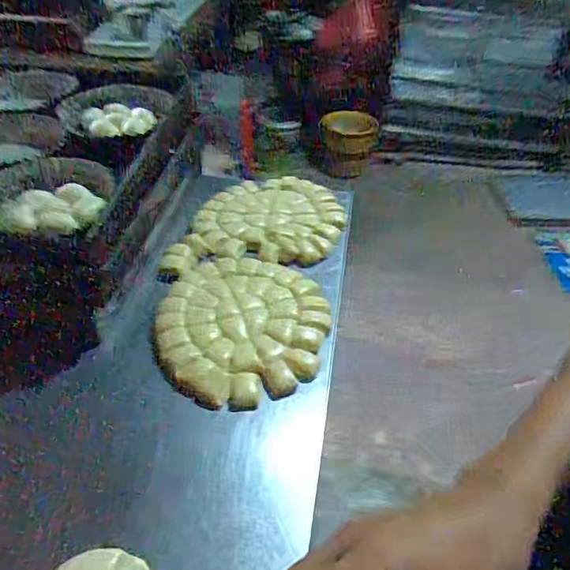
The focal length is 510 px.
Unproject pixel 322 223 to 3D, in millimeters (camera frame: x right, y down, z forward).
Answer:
(60, -98, 824)

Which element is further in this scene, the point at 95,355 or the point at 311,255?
the point at 311,255

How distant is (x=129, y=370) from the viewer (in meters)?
0.582

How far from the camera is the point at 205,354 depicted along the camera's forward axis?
61.0 centimetres

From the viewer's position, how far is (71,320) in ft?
1.927

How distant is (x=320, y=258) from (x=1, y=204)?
1.424ft

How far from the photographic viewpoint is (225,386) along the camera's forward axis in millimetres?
588

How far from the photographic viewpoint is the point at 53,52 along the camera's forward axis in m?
0.753

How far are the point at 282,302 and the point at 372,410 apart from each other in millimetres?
184

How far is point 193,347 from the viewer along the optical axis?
2.019ft

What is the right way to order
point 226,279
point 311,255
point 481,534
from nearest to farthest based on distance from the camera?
point 481,534 → point 226,279 → point 311,255

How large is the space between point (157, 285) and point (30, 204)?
185mm

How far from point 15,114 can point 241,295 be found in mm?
441

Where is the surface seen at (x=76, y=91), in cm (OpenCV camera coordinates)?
(-33.2, -30.8, 81.4)

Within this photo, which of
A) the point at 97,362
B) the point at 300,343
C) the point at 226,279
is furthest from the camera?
the point at 226,279

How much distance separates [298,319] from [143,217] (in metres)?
0.283

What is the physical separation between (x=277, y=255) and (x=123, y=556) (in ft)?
1.497

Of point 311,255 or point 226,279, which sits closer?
point 226,279

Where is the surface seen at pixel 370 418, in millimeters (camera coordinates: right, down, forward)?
(100, 156, 601)

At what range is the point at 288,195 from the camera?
0.878 meters

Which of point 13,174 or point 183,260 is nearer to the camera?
point 13,174

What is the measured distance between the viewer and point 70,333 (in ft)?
1.927

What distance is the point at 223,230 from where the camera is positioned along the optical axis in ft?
2.635
